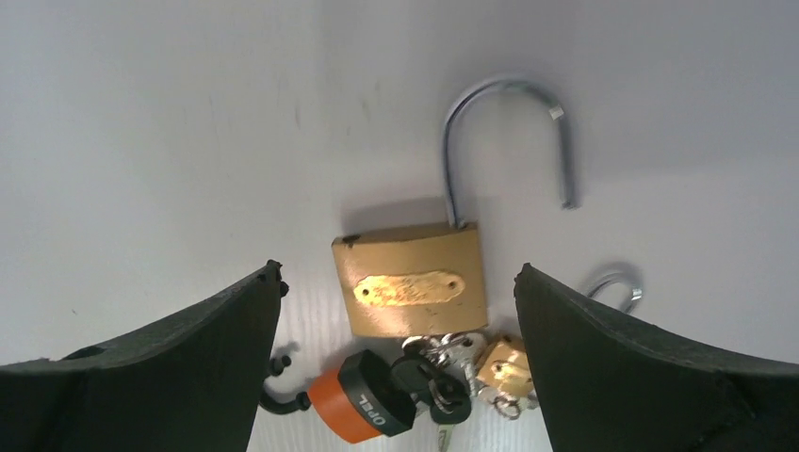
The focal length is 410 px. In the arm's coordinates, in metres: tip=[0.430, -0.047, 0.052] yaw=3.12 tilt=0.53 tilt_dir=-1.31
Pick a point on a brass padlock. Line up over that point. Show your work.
Brass padlock: at (409, 268)
Where the gripper would land: (408, 244)
Offset right in the image ≈ 0.000 m
Offset up in the image ≈ -0.011 m
Image right, in the arm's axes = (cos(yaw), sin(yaw)) = (cos(3.12), sin(3.12)) = (-1.000, 0.022)
Image up, in the arm's axes = (-sin(yaw), cos(yaw)) = (-0.022, -1.000)
Move = offset right * image right + offset up * image up = 0.000 * (-1.000, 0.022) + (-0.011) * (-0.022, -1.000) = (0.000, 0.011) m
New position = tip + move = (0.430, -0.047) + (0.000, 0.011) = (0.430, -0.036) m
Length of the move = sqrt(0.000^2 + 0.011^2) = 0.011 m
Already lined up (within 0.02 m)? 0.011 < 0.02, so yes
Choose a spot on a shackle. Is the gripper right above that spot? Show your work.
Shackle: at (497, 84)
Where the gripper would land: (408, 244)
Offset right in the image ≈ 0.033 m
Offset up in the image ≈ 0.064 m
Image right, in the arm's axes = (cos(yaw), sin(yaw)) = (cos(3.12), sin(3.12)) = (-1.000, 0.022)
Image up, in the arm's axes = (-sin(yaw), cos(yaw)) = (-0.022, -1.000)
Move = offset right * image right + offset up * image up = 0.033 * (-1.000, 0.022) + 0.064 * (-0.022, -1.000) = (-0.034, -0.063) m
New position = tip + move = (0.430, -0.047) + (-0.034, -0.063) = (0.396, -0.110) m
Length of the move = sqrt((-0.034)^2 + (-0.063)^2) = 0.072 m
Lined up (within 0.02 m)? 0.072 >= 0.02, so no
